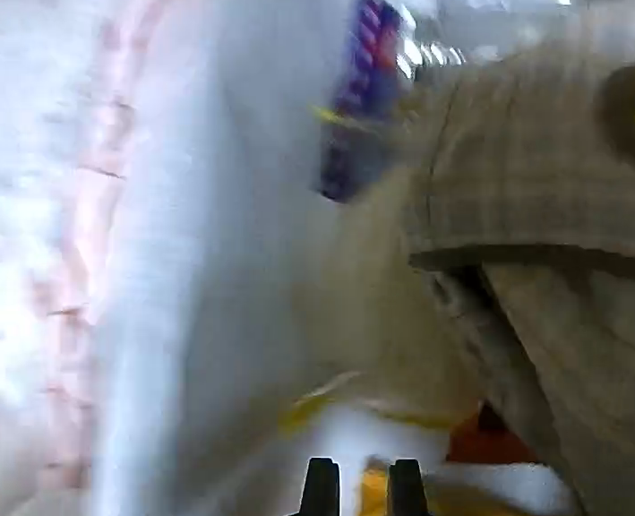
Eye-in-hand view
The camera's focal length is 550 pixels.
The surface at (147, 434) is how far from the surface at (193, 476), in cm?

Close to 2.1 cm.

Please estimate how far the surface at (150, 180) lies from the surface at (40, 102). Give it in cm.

28.2 cm

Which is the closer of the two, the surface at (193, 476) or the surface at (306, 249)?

That would be the surface at (193, 476).

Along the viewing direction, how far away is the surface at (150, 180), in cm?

It's roughly 14.6 cm from the lens.

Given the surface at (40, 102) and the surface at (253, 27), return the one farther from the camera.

The surface at (40, 102) lies farther out.

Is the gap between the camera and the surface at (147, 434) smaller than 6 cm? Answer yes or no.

no

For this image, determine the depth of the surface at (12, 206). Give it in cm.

Its depth is about 33.9 cm.

